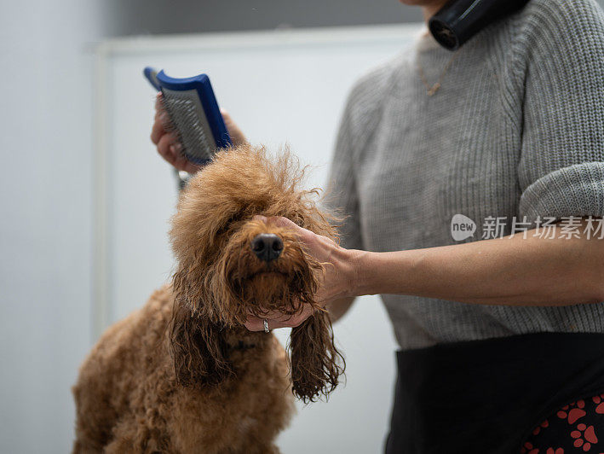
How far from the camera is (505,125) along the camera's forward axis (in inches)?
35.3

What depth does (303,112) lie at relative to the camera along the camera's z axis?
1.98 metres

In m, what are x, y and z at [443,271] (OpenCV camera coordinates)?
(0.21, 0.07, 0.77)

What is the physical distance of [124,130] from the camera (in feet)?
5.89

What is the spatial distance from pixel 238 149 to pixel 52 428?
3.09 ft

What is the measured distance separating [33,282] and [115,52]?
0.94 meters

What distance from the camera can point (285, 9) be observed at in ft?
8.70

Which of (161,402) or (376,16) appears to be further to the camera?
(376,16)

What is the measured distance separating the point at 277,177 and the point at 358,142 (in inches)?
20.0

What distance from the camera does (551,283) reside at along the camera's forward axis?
0.78m

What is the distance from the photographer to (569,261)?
0.76m

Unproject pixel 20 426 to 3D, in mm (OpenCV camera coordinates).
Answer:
(-616, 436, 1158)

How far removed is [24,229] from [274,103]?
3.40 ft

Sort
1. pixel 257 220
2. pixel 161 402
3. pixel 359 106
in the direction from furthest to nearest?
pixel 359 106 → pixel 161 402 → pixel 257 220

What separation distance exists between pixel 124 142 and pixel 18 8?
2.13ft

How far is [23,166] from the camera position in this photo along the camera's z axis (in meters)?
1.20

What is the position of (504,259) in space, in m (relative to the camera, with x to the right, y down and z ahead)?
(0.30, 0.05, 0.77)

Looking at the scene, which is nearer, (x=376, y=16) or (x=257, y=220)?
(x=257, y=220)

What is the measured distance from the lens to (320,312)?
2.64ft

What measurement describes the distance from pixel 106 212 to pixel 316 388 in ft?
3.93

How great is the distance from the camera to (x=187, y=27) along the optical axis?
2.14 metres

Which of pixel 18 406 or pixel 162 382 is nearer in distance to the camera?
pixel 162 382

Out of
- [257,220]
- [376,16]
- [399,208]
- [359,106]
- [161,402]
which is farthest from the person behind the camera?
[376,16]
